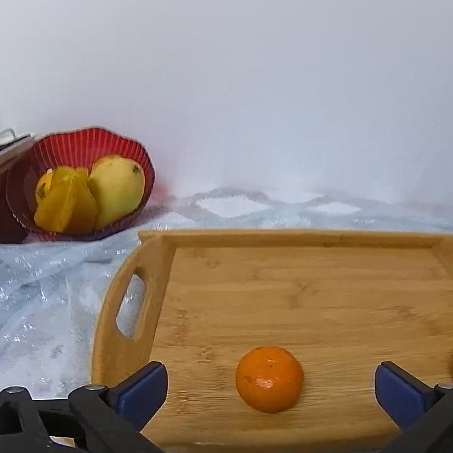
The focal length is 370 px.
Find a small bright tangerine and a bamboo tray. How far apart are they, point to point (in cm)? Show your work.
Small bright tangerine: pixel (268, 376), depth ≈ 20.8 cm
Bamboo tray: pixel (350, 300), depth ≈ 33.1 cm
Offset in the image plane ≈ 8.1 cm
Depth offset = 33.1 - 20.8 = 12.3 cm
Straight-line distance = √(offset in the image plane² + depth offset²) = √(8.1² + 12.3²) = 14.7 cm
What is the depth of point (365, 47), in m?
0.52
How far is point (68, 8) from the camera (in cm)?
41.6
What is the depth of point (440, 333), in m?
0.30
